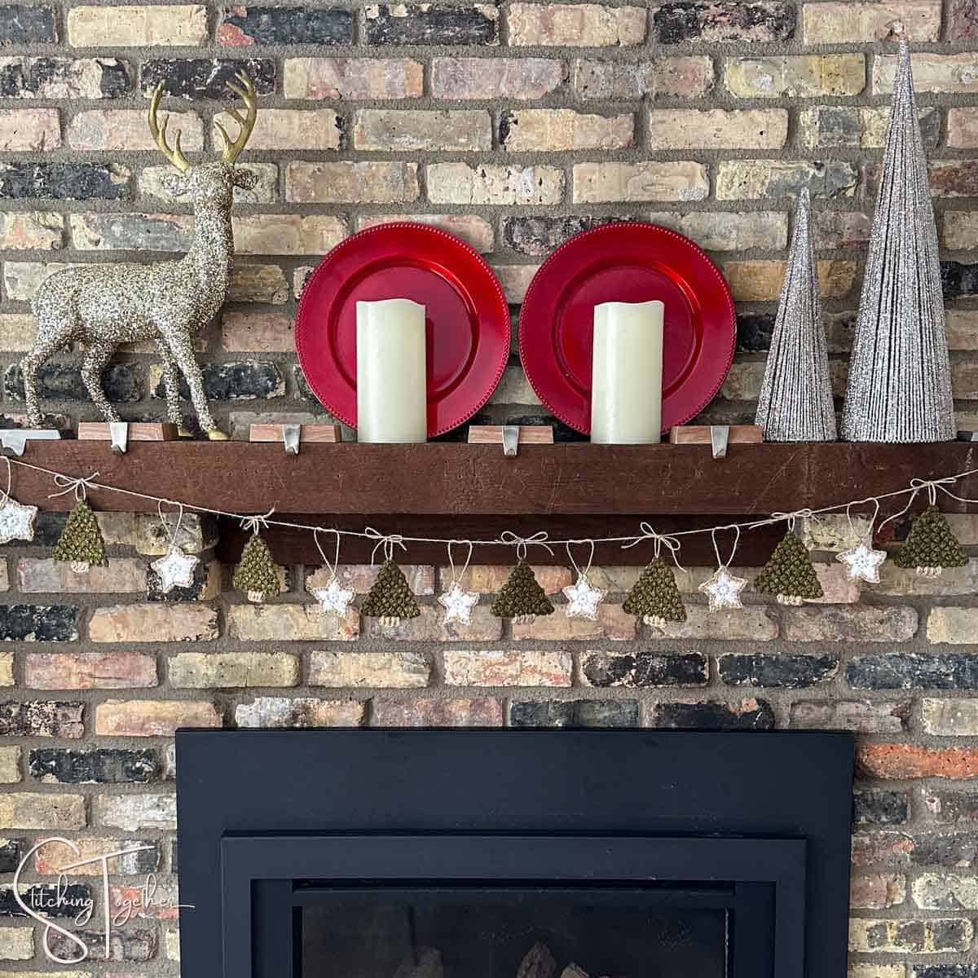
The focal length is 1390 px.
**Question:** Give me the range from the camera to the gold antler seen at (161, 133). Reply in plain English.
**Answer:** The camera is 2.03 m from the gold antler seen at (161, 133).

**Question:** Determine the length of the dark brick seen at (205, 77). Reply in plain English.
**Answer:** It's 0.20 m long.

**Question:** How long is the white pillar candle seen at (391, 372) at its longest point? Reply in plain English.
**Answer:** I make the white pillar candle seen at (391, 372) about 0.20 m.

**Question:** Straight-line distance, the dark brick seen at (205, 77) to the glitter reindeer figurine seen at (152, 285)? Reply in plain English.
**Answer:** Around 0.34 m, point to point.

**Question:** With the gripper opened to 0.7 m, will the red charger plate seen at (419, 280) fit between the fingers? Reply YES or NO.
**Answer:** YES.

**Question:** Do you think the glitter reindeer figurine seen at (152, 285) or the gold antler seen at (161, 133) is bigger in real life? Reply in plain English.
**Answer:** The glitter reindeer figurine, I'd say.

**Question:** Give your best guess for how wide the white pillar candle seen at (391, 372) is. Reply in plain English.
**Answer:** Probably around 0.10 m.

